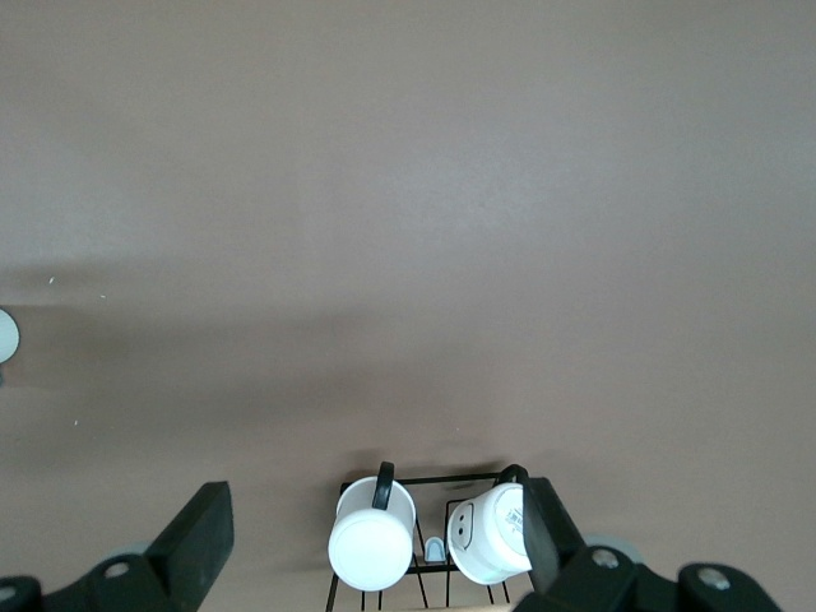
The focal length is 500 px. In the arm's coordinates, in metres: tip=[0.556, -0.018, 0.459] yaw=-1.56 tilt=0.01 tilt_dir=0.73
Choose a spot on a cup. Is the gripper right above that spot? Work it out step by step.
Cup: pixel (372, 532)
Spot straight below the gripper: (400, 315)
Gap right in the picture ≈ -0.029 m
Gap up in the picture ≈ -0.205 m
Picture right, in the arm's axes = (cos(yaw), sin(yaw)) = (cos(-1.56), sin(-1.56)) = (0.011, -1.000)
Picture up, in the arm's axes = (-sin(yaw), cos(yaw)) = (1.000, 0.011)
Move = gap right × picture right + gap up × picture up = -0.029 × (0.011, -1.000) + (-0.205) × (1.000, 0.011) = (-0.205, 0.027) m
New position = tip + move = (0.556, -0.018) + (-0.205, 0.027) = (0.351, 0.009) m
Distance to move = √((-0.205)² + 0.027²) = 0.207 m
Lined up (within 0.02 m)? 0.207 ≥ 0.02, so no
